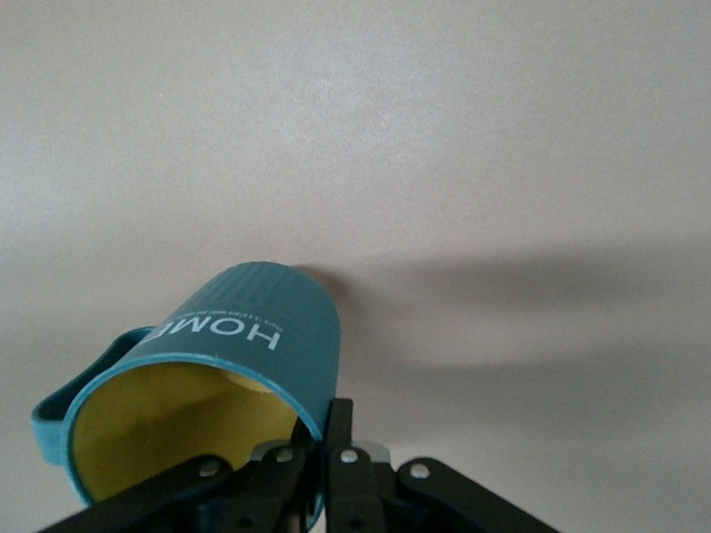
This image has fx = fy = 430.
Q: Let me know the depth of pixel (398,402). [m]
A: 0.252 meters
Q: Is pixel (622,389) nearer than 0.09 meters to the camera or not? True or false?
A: false
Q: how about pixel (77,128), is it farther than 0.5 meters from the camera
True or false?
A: false
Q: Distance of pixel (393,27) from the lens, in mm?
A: 214 millimeters
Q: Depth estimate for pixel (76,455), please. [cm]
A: 13.6 centimeters
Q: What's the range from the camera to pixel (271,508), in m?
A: 0.090 meters
